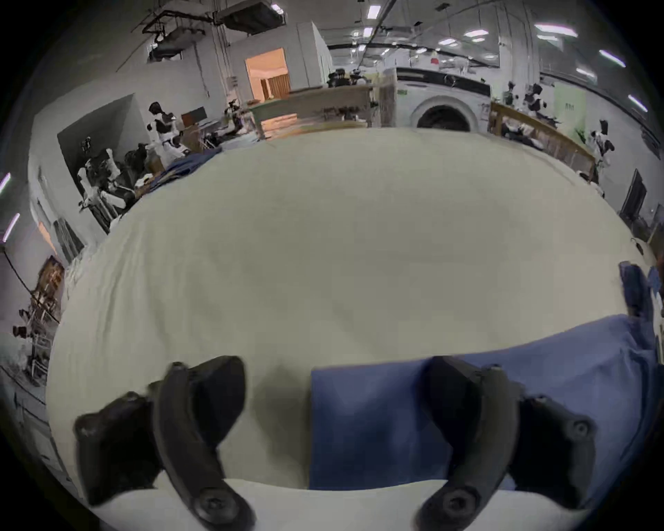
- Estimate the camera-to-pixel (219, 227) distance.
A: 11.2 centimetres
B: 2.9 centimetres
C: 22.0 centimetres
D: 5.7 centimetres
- C
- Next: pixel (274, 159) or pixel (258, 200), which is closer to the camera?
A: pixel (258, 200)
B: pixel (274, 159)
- A
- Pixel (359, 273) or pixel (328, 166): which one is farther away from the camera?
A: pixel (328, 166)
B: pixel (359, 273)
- A
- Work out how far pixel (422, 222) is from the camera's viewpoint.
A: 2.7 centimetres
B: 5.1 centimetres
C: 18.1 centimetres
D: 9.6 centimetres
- C
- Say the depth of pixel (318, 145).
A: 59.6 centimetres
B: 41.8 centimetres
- B
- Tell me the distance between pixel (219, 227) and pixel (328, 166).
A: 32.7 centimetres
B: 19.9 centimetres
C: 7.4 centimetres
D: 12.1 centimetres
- B
